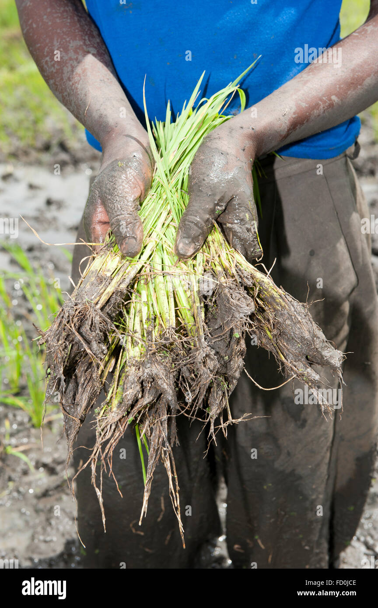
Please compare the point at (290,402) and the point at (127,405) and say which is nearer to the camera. The point at (127,405)
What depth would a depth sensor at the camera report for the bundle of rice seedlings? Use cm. 84.6cm
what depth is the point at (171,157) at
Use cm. 91.3cm
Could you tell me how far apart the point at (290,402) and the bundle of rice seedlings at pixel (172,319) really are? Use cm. 26.8cm
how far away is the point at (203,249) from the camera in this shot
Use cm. 87.5cm
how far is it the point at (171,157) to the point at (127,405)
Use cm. 28.7cm
